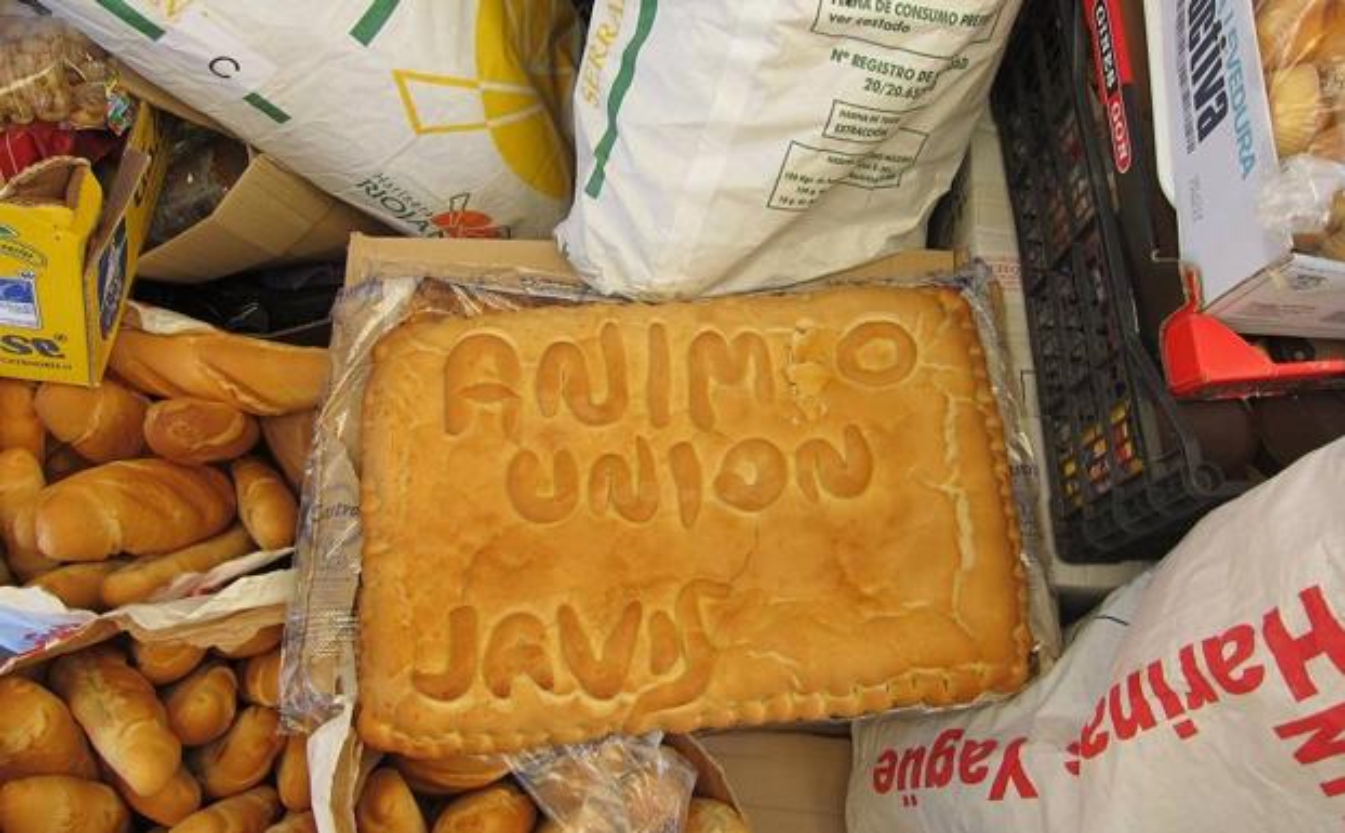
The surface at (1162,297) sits 1.28 m from the camera.
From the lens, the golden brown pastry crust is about 1.36 m away.
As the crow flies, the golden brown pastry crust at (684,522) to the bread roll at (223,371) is 0.43 m.
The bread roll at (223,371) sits 1.46 m from the camera.
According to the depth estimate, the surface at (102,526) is 1.36 m from the camera.
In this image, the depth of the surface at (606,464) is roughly 1.37 m.
